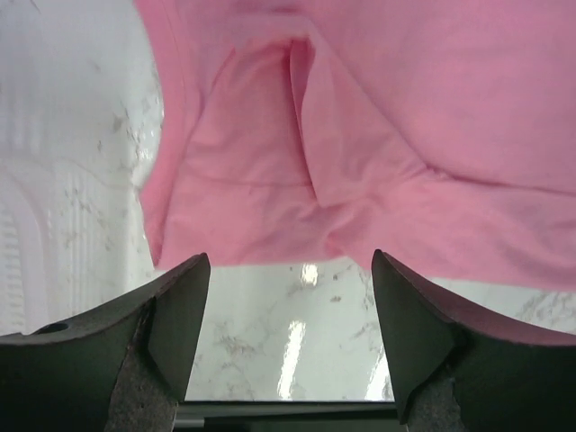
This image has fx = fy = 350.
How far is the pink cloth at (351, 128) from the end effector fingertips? 0.165 m
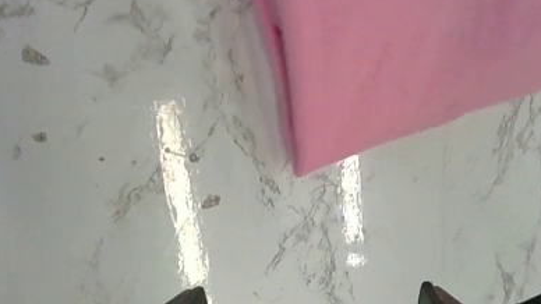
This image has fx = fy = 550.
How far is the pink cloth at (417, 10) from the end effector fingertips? 0.222 m
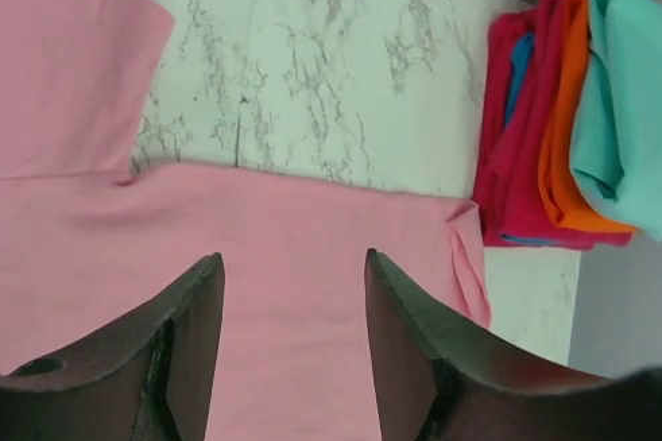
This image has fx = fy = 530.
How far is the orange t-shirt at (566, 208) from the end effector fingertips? 0.382 m
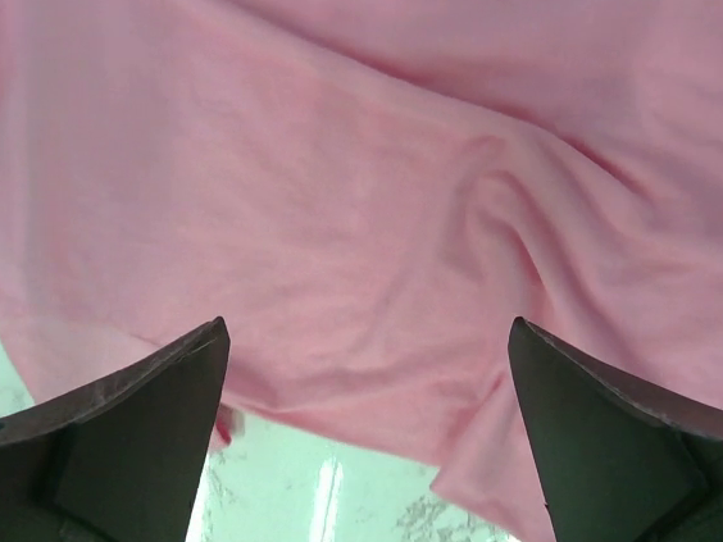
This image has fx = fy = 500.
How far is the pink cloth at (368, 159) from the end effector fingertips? 0.138 m
